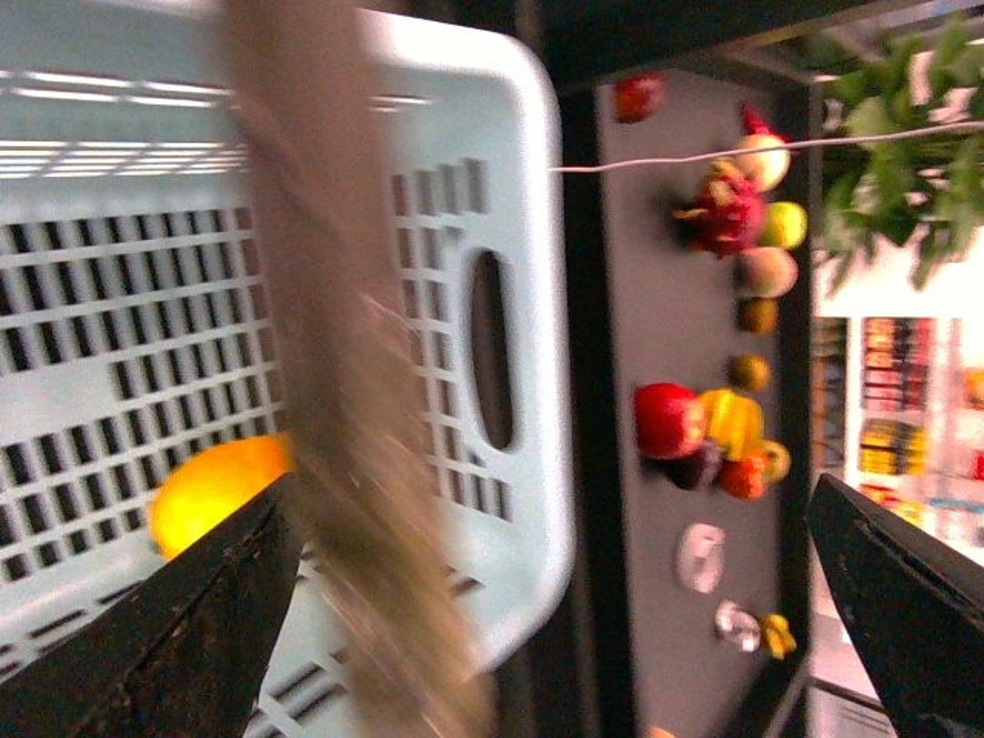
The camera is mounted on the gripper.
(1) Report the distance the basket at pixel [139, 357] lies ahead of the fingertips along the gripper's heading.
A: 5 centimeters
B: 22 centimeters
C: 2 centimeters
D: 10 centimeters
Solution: B: 22 centimeters
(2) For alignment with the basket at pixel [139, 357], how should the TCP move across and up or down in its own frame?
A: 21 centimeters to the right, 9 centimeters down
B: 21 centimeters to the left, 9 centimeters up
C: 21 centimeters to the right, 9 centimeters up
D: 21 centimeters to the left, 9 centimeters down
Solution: D: 21 centimeters to the left, 9 centimeters down
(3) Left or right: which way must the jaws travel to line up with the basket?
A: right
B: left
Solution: B: left
